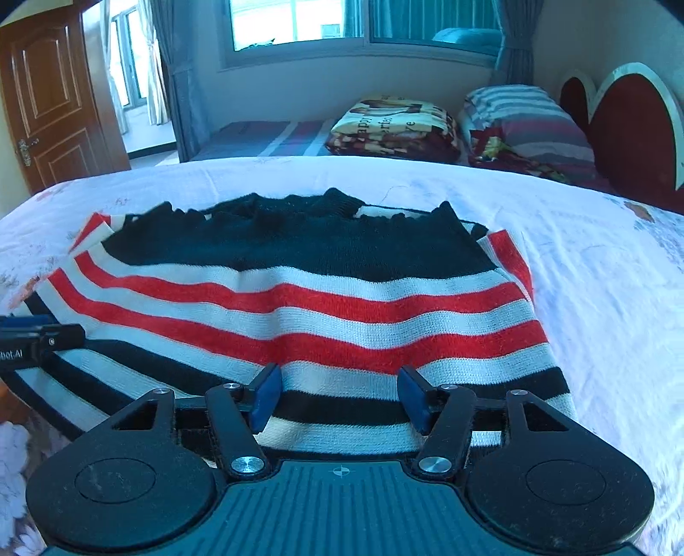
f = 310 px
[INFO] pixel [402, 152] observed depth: 107.1 cm.
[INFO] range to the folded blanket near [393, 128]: 104.0 cm.
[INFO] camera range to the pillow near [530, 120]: 92.4 cm.
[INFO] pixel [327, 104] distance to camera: 155.5 cm.
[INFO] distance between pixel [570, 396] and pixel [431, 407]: 9.6 cm.
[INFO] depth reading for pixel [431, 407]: 9.6 cm.
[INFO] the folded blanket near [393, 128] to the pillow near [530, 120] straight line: 54.9 cm.
